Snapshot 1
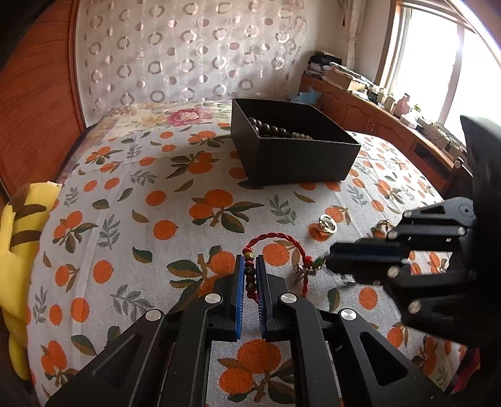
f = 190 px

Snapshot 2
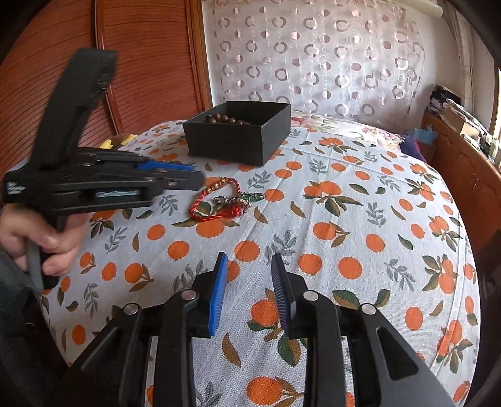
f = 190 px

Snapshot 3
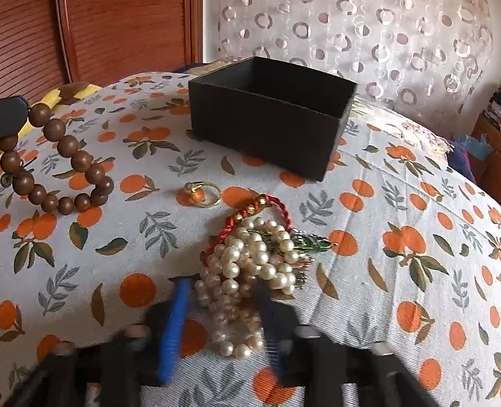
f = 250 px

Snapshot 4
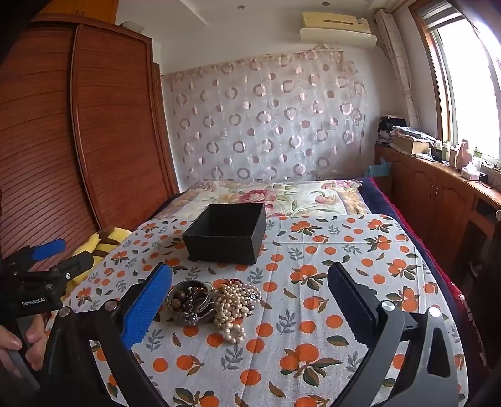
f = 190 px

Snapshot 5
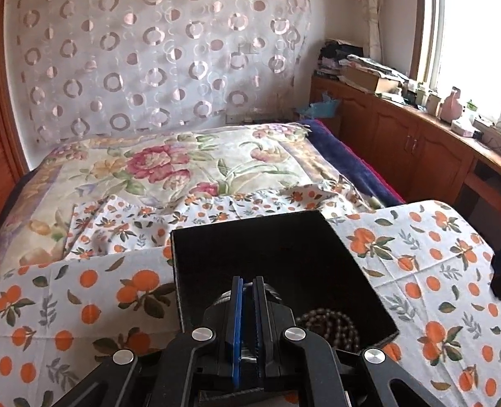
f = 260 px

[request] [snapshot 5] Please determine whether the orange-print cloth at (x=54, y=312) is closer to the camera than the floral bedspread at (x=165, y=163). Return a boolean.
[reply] true
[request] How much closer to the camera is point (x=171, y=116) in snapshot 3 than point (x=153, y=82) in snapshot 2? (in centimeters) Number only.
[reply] 55.9
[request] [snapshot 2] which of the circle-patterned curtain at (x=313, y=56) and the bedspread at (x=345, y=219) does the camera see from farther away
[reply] circle-patterned curtain
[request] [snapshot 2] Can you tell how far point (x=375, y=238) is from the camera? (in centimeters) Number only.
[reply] 15.2
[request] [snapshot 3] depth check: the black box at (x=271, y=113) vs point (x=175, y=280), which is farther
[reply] black box at (x=271, y=113)
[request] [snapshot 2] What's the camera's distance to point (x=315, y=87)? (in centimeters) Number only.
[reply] 162.1
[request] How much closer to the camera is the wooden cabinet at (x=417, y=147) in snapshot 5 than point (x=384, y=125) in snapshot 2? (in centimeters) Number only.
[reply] 32.2
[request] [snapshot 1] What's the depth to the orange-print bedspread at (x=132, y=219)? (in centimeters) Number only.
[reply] 15.3
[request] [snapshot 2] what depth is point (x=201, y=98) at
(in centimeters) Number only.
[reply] 125.5
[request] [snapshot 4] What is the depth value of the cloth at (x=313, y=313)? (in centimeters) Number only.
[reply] 21.3
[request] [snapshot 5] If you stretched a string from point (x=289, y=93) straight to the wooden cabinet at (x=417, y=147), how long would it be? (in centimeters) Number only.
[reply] 116.7
